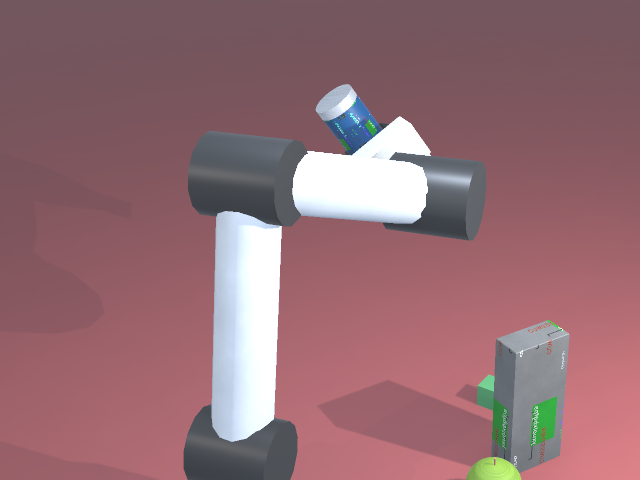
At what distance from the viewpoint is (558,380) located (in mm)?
1259

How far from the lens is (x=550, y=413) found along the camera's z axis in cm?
127.7

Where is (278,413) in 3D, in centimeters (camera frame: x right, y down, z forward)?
(-6.1, 25.5, 143.7)

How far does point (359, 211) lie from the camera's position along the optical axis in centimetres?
113.6

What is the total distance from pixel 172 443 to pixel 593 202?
1.074 m

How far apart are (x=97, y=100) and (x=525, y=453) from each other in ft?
6.188

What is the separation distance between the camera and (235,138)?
3.576 feet

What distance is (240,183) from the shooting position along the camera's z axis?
1061 millimetres

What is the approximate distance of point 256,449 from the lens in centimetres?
113.4

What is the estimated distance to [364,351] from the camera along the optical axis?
5.160 feet

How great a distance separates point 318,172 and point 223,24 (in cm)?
251.9

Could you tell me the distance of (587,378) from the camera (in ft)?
4.849

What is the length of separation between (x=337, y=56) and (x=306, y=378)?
1.750 m

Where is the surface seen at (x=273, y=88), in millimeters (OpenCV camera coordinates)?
(-134, -437, 2813)

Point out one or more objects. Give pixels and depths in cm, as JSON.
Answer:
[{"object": "box", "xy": [529, 395], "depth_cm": 124.3}]

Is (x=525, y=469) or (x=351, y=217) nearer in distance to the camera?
(x=351, y=217)

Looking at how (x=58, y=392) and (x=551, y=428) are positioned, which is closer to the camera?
(x=551, y=428)

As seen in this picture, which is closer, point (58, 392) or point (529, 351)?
point (529, 351)
